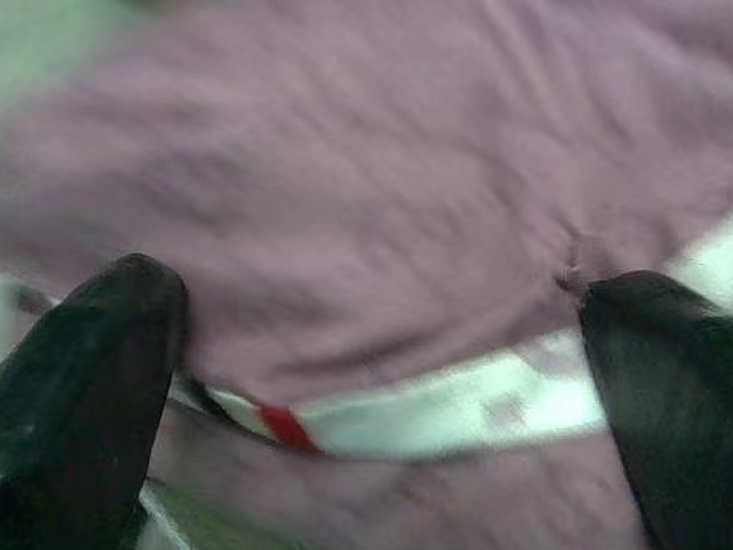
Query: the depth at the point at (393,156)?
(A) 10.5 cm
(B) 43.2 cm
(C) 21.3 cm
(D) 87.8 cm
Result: (A)
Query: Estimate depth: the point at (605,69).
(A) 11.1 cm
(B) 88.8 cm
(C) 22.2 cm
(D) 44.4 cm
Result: (A)
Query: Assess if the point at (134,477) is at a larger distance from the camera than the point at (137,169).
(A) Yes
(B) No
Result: (B)
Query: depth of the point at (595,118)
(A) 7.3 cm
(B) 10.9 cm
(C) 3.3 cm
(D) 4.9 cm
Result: (B)
